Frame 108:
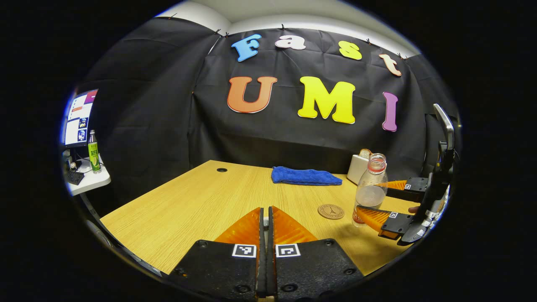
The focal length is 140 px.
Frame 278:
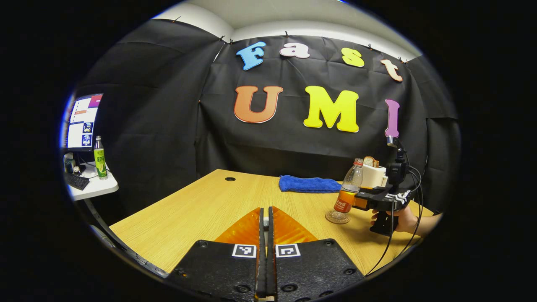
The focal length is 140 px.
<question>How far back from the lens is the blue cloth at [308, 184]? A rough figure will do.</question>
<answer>559 millimeters</answer>
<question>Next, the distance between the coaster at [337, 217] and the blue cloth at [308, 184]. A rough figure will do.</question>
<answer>255 millimeters</answer>
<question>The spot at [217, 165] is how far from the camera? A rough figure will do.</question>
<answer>811 millimeters</answer>
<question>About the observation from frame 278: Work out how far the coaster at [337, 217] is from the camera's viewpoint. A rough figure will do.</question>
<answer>313 millimeters</answer>
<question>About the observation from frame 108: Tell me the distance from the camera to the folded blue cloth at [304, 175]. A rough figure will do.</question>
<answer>555 millimeters</answer>
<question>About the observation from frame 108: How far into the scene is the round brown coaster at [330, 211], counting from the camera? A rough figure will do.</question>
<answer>319 millimeters</answer>
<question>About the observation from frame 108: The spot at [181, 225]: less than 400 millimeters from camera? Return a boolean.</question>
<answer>true</answer>
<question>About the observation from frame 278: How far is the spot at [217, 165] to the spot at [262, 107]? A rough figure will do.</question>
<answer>496 millimeters</answer>
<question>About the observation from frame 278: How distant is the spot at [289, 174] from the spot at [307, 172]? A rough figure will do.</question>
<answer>101 millimeters</answer>
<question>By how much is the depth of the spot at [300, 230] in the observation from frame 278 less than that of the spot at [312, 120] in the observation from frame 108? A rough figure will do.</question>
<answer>564 millimeters</answer>
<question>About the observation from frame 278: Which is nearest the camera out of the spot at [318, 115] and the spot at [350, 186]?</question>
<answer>the spot at [350, 186]</answer>
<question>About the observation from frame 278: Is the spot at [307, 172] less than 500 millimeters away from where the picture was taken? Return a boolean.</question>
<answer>false</answer>
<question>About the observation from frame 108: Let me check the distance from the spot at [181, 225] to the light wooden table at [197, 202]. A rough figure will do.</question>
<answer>111 millimeters</answer>
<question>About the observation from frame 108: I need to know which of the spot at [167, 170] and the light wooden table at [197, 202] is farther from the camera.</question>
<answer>the spot at [167, 170]</answer>
